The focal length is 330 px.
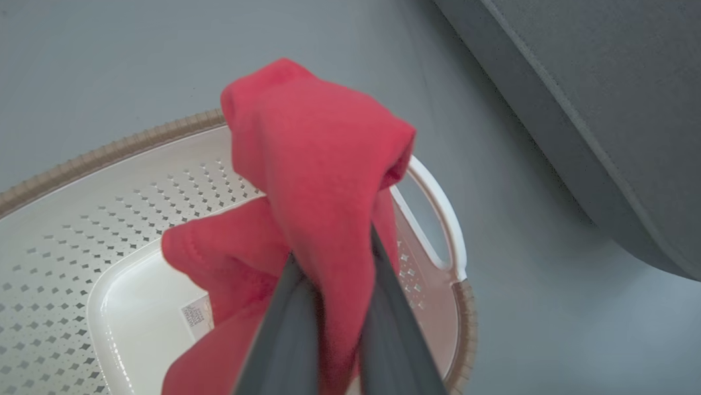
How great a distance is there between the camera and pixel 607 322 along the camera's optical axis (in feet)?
1.305

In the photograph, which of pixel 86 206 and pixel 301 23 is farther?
pixel 301 23

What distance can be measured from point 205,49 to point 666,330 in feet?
2.297

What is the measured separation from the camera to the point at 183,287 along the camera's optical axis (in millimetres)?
311

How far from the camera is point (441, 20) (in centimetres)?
49.7

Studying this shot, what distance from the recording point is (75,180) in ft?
0.640

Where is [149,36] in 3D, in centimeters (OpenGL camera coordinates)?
(-25.4, 20.4, -39.2)

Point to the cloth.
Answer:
(313, 152)

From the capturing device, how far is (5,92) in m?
0.338

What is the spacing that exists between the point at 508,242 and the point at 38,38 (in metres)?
0.630

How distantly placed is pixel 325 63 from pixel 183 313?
343 mm

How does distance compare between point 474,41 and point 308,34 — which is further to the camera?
point 308,34

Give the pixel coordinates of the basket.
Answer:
[55,237]

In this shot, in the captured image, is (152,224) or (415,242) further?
(152,224)

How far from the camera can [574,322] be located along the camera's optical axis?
391 millimetres

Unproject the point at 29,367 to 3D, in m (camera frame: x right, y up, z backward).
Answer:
(-0.218, -0.116, -0.207)

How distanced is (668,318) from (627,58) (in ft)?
1.219

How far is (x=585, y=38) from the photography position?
276 millimetres

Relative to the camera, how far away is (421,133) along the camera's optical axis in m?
0.432
